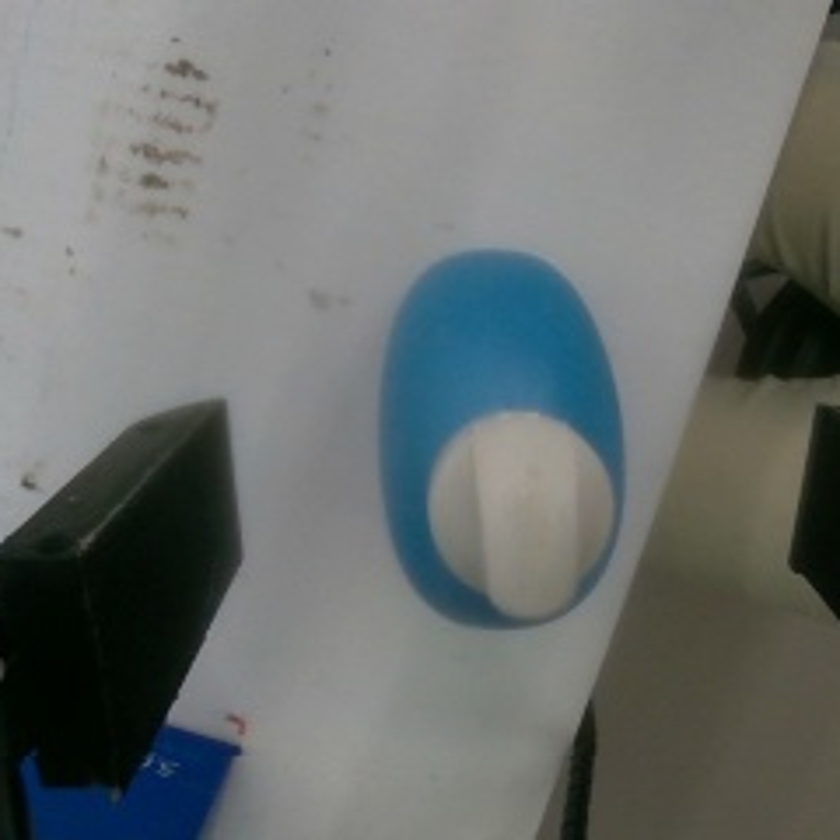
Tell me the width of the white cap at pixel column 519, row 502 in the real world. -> About 3.2 cm, judging by the image.
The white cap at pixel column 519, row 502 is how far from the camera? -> Depth: 12.4 cm.
